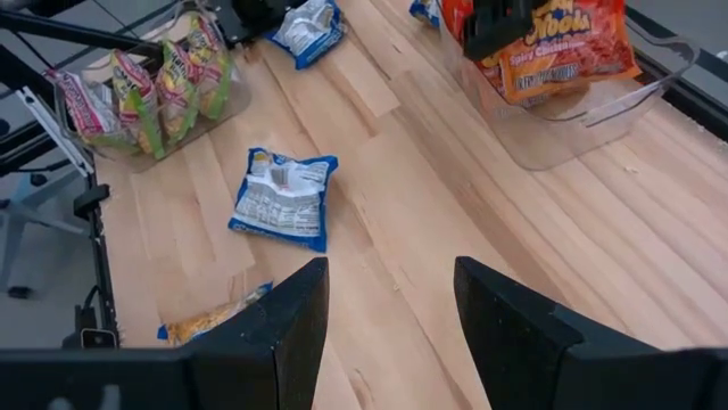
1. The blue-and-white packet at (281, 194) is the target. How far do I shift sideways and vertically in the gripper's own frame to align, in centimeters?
left: 10.8 centimetres, down: 8.7 centimetres
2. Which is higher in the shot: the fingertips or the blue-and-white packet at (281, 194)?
the blue-and-white packet at (281, 194)
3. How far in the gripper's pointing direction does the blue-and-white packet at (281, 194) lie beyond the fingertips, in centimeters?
33.1 centimetres
